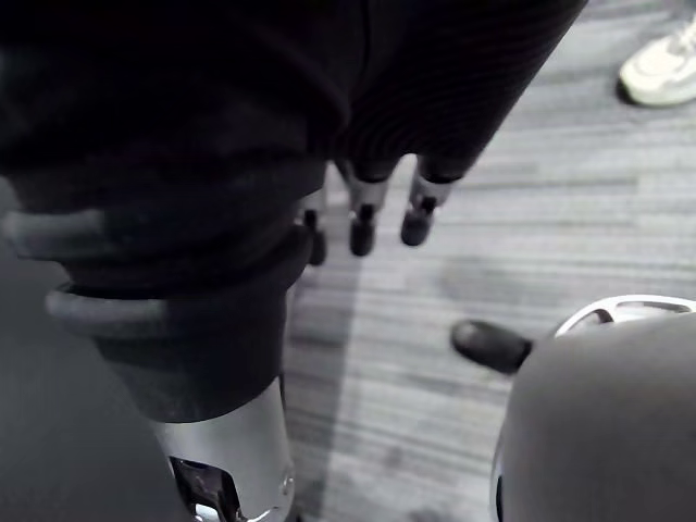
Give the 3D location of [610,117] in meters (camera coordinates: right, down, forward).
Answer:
(0.446, -0.256, 0.535)

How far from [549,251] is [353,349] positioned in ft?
1.219

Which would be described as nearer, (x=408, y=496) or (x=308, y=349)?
(x=408, y=496)

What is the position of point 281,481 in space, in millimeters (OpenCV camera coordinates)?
(-17, 61, 95)

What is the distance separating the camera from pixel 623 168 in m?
0.514

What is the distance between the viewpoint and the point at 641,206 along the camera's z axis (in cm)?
49.7

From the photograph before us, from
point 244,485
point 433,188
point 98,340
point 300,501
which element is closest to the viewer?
point 98,340

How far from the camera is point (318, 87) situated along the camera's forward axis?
2.21 inches

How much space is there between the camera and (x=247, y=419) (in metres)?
0.078

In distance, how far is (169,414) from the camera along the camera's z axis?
70mm

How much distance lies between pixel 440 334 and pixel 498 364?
3.94 inches

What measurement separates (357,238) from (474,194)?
1.656 feet

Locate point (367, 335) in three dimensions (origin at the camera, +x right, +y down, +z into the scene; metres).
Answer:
(0.052, 0.117, 0.616)

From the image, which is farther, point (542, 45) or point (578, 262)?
point (578, 262)

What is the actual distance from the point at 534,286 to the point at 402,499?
0.411m

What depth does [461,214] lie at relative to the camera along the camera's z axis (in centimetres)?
59.4

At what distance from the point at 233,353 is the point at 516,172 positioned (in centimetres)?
63.4

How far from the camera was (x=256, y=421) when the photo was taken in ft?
0.262

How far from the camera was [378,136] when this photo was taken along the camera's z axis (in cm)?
8.4

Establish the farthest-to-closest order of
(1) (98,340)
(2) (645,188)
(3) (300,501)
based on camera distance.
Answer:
(3) (300,501) → (2) (645,188) → (1) (98,340)

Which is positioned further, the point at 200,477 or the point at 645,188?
the point at 645,188

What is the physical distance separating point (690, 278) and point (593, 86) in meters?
0.347

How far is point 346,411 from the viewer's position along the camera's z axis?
0.602 m
